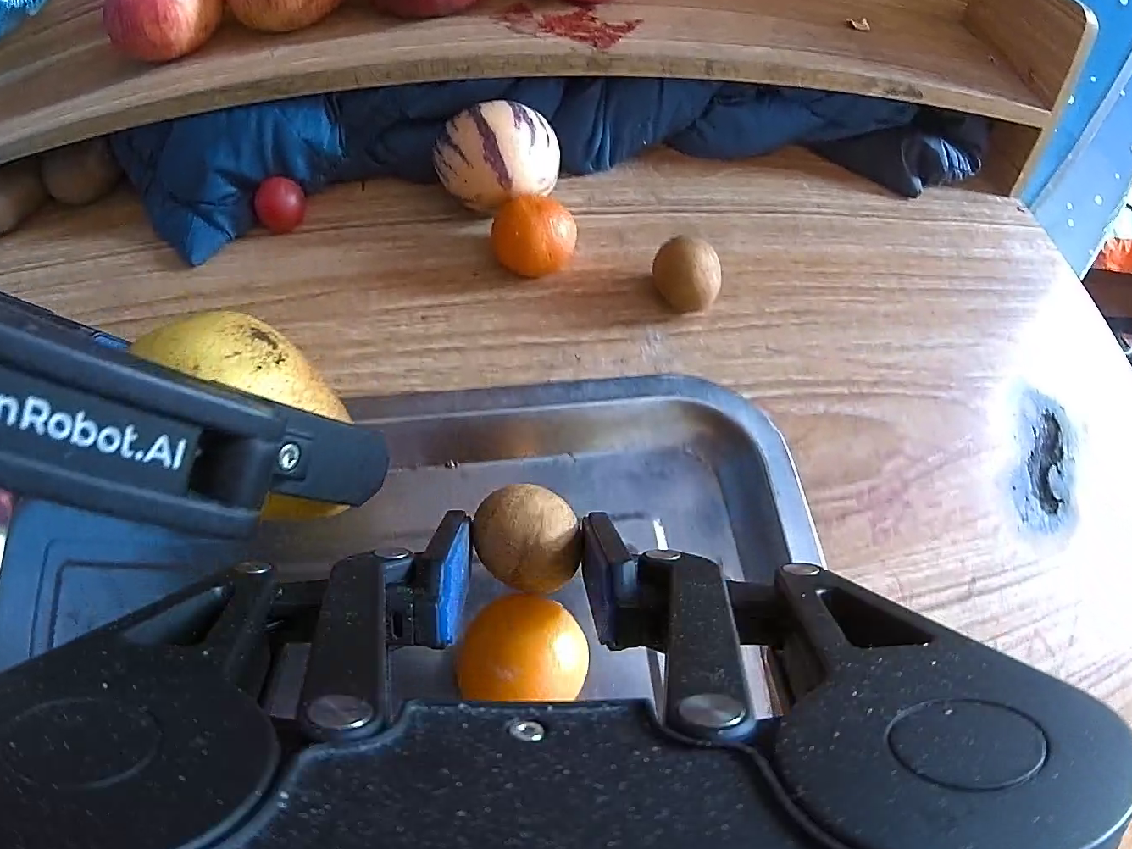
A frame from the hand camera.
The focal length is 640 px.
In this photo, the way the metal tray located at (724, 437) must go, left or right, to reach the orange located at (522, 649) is left.
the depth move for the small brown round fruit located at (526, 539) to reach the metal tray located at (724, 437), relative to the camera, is farther
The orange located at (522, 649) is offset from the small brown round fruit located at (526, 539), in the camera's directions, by 1 mm to the left, 29 mm down and 6 mm forward.
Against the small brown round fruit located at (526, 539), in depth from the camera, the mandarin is farther.
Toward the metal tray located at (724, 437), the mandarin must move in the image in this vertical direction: down.
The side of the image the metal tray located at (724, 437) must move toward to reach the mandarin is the left.
